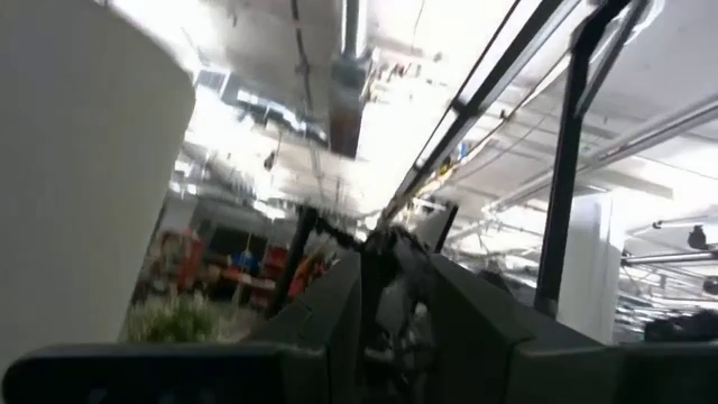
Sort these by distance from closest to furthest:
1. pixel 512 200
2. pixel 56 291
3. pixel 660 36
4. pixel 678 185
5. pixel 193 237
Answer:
pixel 56 291 < pixel 660 36 < pixel 678 185 < pixel 512 200 < pixel 193 237

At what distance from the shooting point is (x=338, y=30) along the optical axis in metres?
2.707

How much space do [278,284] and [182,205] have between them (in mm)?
4583

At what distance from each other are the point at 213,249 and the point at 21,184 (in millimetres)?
5365

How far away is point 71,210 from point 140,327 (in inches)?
17.38

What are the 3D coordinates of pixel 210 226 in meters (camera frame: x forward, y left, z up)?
(5.175, 2.167, -0.295)

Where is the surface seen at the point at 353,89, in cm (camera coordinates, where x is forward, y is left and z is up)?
(310.3, 7.0, 99.3)

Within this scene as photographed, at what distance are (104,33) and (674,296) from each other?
20.393 ft

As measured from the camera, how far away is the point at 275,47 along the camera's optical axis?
3.064 metres

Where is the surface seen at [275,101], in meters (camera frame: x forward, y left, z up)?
(3.812, 0.911, 1.092)

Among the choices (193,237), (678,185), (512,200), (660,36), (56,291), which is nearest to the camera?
(56,291)

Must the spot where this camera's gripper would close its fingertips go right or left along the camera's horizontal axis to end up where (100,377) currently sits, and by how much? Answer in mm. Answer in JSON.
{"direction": "left", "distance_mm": 36}

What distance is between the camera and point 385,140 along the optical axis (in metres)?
3.849

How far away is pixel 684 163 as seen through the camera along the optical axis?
301.6cm

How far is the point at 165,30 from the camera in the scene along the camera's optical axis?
3.241 meters

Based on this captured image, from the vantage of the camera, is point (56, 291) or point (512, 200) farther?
point (512, 200)

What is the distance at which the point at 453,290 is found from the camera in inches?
3.17

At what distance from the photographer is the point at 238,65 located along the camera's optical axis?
344.3 centimetres

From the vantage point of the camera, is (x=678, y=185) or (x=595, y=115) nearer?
(x=595, y=115)

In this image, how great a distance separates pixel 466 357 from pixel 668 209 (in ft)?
15.371

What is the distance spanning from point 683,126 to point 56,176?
11.091ft

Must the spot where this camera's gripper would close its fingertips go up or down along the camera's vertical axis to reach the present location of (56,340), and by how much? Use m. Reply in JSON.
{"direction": "down", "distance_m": 0.049}

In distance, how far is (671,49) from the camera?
2.111 m

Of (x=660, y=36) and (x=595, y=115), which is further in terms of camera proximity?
(x=595, y=115)

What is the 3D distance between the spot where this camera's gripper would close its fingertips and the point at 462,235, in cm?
527.5

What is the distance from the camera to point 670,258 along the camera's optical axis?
4296 mm

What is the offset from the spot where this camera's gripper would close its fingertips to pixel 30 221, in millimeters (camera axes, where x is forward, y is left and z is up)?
(54, 161, 12)
